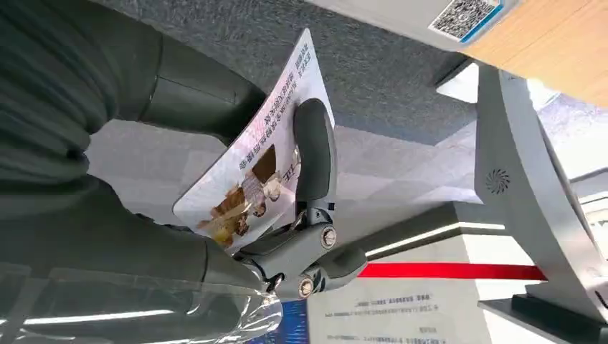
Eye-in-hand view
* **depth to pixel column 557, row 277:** 91.6 centimetres
